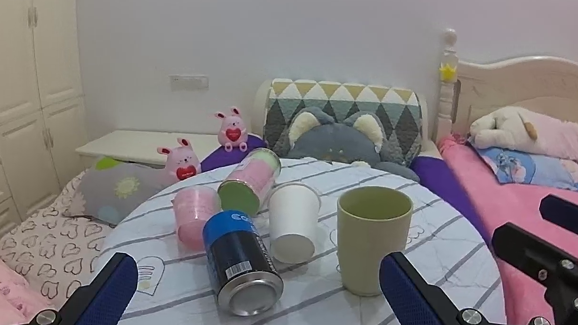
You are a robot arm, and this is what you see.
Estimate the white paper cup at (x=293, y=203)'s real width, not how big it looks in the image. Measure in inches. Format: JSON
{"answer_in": 2.3}

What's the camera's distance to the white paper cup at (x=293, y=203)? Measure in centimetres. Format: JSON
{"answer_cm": 35.6}

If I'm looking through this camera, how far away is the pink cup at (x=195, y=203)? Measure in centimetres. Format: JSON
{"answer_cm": 37.2}

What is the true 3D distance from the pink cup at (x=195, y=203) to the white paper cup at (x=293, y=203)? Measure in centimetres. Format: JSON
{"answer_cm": 12.4}

